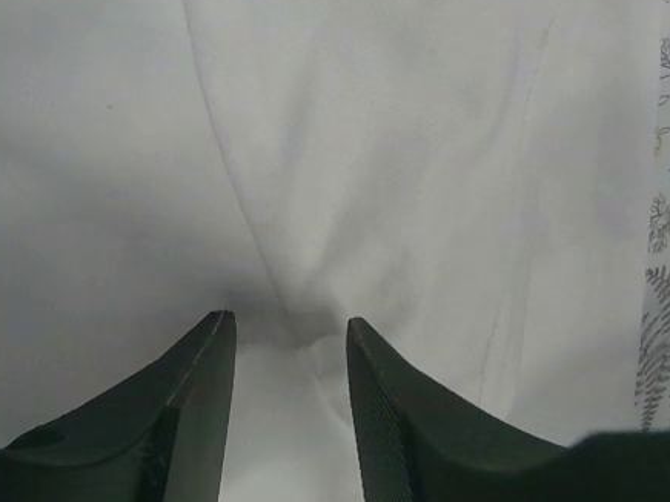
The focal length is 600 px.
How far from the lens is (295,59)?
14.5 centimetres

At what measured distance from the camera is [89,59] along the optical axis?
12.3 cm

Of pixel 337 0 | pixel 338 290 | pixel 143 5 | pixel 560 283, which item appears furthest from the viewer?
pixel 560 283

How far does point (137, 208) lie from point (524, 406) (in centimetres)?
16.9

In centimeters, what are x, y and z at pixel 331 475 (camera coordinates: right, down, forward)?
(-0.1, 7.3, 19.6)

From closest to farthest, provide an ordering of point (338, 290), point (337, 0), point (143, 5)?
point (143, 5) < point (337, 0) < point (338, 290)

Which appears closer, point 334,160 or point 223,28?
point 223,28

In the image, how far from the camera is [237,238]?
15.3 centimetres

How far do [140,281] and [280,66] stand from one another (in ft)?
0.203

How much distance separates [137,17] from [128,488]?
100 millimetres

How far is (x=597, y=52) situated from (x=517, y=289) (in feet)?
0.262

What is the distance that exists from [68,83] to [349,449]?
0.454 ft

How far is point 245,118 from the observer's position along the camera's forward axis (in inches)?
5.65

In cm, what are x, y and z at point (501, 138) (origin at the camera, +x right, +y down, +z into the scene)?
(5.0, -3.4, 18.6)

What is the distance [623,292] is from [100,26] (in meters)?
0.211

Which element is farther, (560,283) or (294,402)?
(560,283)

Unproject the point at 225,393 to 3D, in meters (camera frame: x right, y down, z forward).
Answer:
(-0.027, 0.035, 0.147)

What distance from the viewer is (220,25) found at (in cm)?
13.4

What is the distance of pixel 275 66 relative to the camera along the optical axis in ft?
0.468

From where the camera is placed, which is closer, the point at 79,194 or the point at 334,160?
the point at 79,194

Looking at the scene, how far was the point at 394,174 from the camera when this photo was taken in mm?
171

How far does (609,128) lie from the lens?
20.9cm

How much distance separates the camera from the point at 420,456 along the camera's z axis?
6.8 cm
